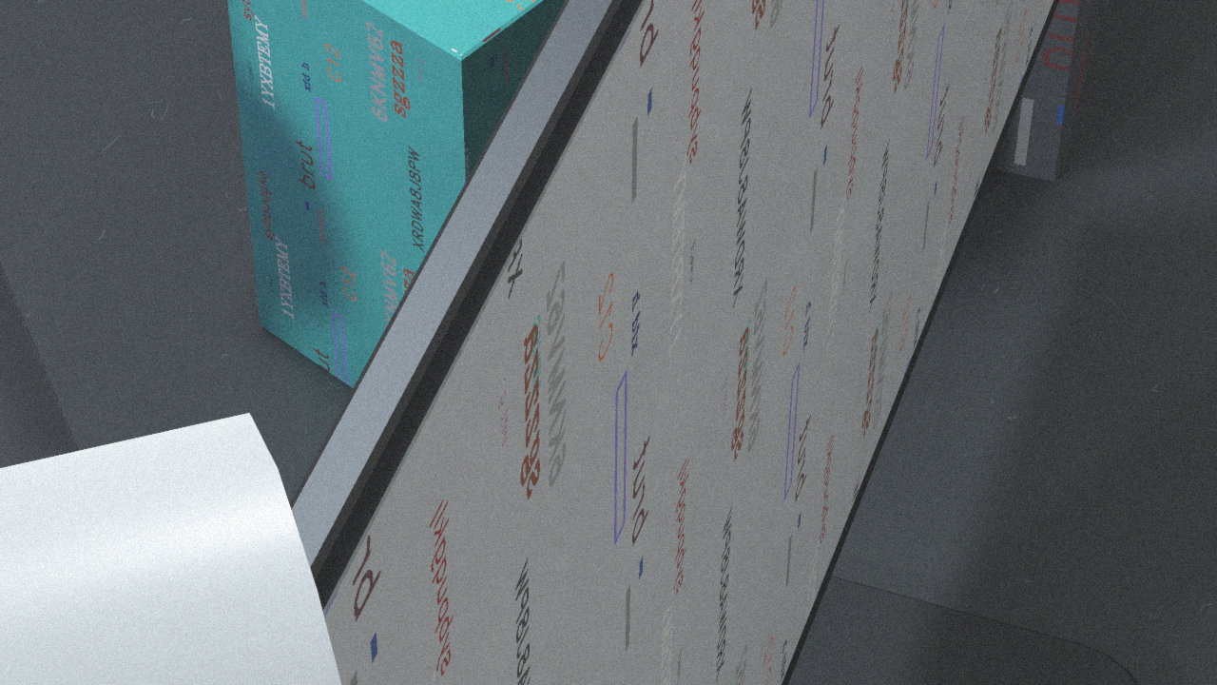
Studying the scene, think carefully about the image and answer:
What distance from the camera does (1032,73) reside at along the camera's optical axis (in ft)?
3.552

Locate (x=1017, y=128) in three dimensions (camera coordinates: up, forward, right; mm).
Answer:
(69, 1101, 132)

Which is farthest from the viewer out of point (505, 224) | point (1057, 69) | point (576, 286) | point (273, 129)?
point (1057, 69)

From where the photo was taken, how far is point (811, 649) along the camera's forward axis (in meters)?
0.969

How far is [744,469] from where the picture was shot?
27.67 inches

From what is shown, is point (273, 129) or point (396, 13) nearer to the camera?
point (396, 13)

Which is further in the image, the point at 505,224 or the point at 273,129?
the point at 273,129

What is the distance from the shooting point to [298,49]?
3.143ft

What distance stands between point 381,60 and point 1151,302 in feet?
0.927

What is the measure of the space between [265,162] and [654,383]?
0.428m

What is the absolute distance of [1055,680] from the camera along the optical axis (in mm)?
962

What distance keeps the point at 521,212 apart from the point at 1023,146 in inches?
25.15

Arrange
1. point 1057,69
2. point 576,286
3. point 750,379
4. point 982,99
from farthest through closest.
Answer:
point 1057,69 → point 982,99 → point 750,379 → point 576,286

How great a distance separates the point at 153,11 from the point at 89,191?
0.292 ft

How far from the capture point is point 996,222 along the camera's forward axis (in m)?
1.101

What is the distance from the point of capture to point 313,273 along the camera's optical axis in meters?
1.025

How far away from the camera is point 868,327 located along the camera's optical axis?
81.3cm

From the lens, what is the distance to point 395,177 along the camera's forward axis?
0.961 m

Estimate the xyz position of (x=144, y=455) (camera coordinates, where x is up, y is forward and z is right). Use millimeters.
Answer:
(-11, 330, -45)

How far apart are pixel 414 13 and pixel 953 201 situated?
0.502ft

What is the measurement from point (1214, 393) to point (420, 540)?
61.3 cm

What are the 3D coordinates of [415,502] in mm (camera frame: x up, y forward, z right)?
(-22, 468, -26)
